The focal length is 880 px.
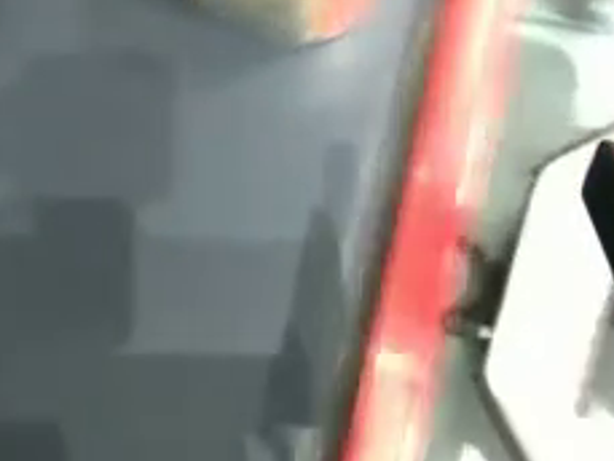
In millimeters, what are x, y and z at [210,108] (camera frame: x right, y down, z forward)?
(-30, -37, 264)

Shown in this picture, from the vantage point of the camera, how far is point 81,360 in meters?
0.254

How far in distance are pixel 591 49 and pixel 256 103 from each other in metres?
0.940

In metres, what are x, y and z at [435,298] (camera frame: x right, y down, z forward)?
(0.039, 0.021, 0.281)

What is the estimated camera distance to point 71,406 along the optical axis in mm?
253

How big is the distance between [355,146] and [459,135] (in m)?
0.035

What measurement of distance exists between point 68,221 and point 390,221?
9.6 centimetres

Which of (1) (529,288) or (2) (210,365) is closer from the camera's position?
(2) (210,365)

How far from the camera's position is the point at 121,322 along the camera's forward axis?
256mm

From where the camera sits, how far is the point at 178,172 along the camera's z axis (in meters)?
0.262

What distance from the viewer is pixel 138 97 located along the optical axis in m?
0.265

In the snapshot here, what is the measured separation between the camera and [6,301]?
0.844 feet

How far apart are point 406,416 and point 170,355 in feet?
0.237

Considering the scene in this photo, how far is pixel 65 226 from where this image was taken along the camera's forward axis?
0.260m

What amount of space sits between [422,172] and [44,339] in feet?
0.399

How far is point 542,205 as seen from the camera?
92.9 cm

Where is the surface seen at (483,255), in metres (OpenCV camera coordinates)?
(0.204, 0.030, 1.078)

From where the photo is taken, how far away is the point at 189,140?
263 millimetres

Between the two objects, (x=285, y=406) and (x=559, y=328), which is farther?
(x=559, y=328)
